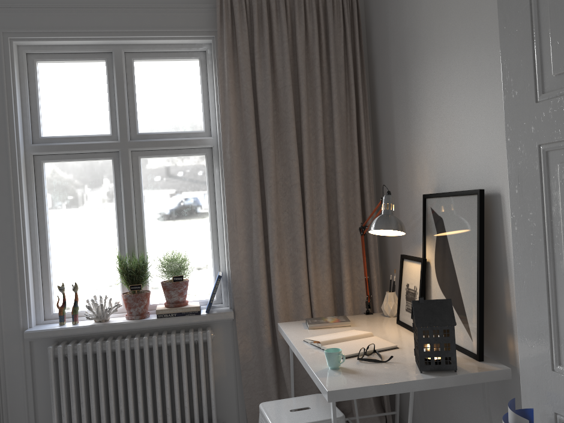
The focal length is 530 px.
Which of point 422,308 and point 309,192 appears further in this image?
point 309,192

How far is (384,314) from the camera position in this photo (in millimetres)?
2735

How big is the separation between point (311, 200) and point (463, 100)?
3.68ft

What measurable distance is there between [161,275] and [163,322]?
31cm

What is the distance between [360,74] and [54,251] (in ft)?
6.51

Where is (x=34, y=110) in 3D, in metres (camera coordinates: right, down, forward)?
(-1.36, -0.55, 2.95)

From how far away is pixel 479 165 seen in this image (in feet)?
6.49

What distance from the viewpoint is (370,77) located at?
3.12 m

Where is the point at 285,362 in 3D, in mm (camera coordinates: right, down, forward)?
(21, 810, 2858)

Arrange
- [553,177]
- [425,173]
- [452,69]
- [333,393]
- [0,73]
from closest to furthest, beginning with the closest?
[553,177]
[333,393]
[452,69]
[425,173]
[0,73]

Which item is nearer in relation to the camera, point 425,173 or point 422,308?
point 422,308

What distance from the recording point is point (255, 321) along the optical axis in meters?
2.94

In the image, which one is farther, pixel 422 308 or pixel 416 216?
pixel 416 216

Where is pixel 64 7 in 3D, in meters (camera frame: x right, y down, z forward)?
(-1.16, -1.09, 2.87)

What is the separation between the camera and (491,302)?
1952mm

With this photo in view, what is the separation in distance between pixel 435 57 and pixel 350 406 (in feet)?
6.25

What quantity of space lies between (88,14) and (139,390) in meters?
2.02

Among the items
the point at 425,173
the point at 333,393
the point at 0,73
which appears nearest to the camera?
the point at 333,393

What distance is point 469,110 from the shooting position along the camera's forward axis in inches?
79.7

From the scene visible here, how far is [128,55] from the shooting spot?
9.95ft

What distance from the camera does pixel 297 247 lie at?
2.93m

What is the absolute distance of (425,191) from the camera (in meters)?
2.46

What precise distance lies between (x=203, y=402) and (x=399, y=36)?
2158 millimetres
